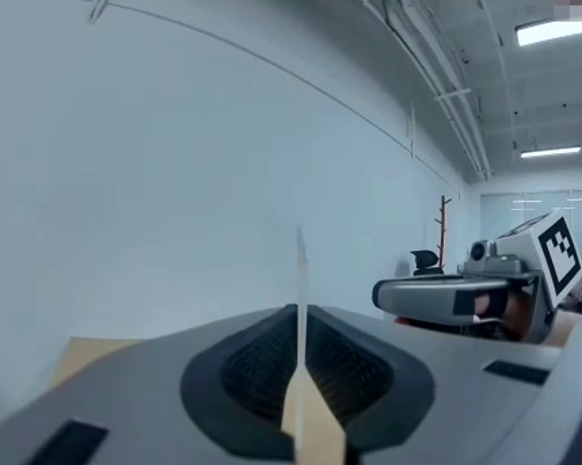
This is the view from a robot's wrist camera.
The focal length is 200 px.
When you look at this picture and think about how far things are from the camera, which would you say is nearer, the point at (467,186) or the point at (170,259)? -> the point at (170,259)
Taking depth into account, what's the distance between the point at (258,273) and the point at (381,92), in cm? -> 174.1 centimeters
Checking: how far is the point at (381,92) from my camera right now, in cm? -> 142.6 centimeters
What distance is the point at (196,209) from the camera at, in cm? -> 75.2 centimeters
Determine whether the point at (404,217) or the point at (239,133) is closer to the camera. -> the point at (239,133)
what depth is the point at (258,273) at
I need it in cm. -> 94.2 centimeters
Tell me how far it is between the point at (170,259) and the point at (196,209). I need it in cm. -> 21.4 centimeters
